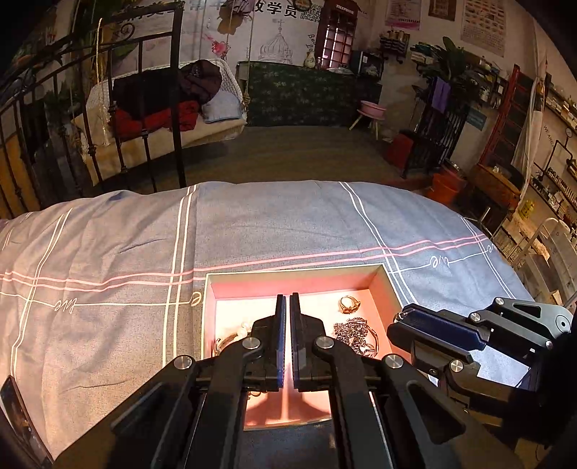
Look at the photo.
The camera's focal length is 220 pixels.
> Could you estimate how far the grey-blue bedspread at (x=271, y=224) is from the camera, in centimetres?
34.2 cm
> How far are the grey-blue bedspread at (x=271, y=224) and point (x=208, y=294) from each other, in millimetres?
167 mm
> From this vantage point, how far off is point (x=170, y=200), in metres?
0.355 m
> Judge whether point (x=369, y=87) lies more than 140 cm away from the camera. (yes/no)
Yes
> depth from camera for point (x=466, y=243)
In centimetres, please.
37.7 cm
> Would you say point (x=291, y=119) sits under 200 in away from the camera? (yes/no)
Yes
